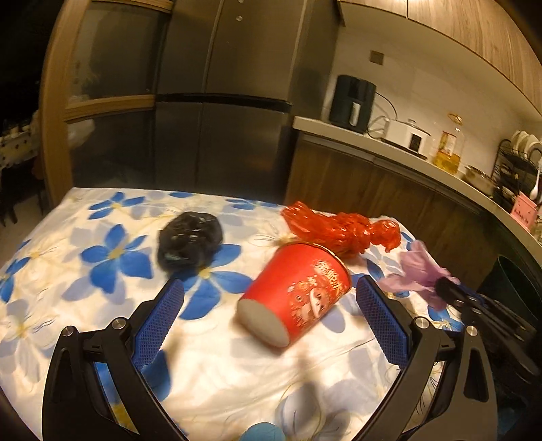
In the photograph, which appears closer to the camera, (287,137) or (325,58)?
(287,137)

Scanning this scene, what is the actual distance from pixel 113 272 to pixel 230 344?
5.58 inches

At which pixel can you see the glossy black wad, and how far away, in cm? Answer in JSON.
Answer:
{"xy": [190, 239], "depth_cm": 18.8}

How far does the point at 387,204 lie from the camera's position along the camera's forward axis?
758mm

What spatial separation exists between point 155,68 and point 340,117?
103.5 centimetres

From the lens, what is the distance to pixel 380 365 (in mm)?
138

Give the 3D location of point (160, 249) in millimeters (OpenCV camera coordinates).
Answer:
(-107, 27, 183)

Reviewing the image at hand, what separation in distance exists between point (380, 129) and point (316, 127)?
1.843ft

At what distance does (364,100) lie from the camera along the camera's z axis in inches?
34.46

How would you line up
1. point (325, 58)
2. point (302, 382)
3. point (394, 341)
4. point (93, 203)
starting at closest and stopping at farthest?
point (394, 341) → point (302, 382) → point (93, 203) → point (325, 58)

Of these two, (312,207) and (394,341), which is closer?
(394,341)

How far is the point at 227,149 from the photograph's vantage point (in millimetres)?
786

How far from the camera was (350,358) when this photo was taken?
0.478ft

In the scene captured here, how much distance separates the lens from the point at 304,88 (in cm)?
73.1

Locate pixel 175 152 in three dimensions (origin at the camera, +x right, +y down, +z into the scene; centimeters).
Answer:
(-45.4, -33.6, 89.6)

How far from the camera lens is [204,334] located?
147 millimetres

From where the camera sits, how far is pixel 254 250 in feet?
0.831

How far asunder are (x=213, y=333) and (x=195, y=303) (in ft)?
0.115

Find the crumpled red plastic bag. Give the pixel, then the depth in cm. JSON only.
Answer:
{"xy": [339, 231], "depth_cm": 25.0}

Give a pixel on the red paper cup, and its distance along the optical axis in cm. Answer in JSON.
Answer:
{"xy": [298, 288], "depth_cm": 14.7}
